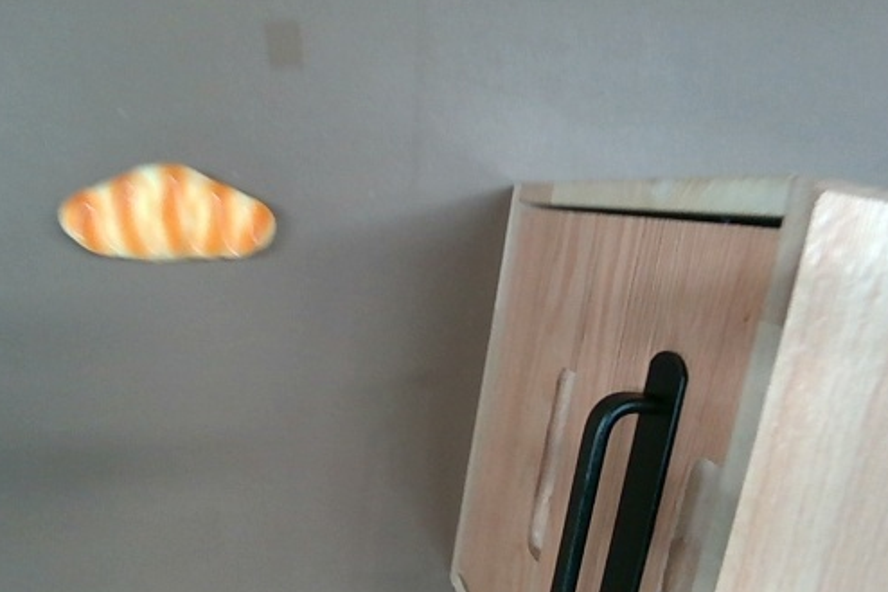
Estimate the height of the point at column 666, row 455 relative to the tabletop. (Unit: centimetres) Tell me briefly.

Its height is 27.6cm.

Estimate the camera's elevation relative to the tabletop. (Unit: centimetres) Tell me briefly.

The camera is at 53.3cm.

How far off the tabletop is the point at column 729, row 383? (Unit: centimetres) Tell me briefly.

Its height is 30.5cm.

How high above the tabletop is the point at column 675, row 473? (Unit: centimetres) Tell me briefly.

Its height is 28.2cm.

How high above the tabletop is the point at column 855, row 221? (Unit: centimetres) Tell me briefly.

It's 33.1cm up.

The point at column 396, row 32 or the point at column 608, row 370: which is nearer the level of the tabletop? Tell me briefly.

It's the point at column 396, row 32.

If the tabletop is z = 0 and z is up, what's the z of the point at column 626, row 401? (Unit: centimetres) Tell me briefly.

Its height is 26.5cm.

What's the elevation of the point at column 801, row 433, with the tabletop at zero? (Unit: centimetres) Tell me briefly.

Its height is 33.1cm.

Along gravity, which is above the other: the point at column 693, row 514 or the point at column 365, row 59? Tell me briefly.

It's the point at column 693, row 514.

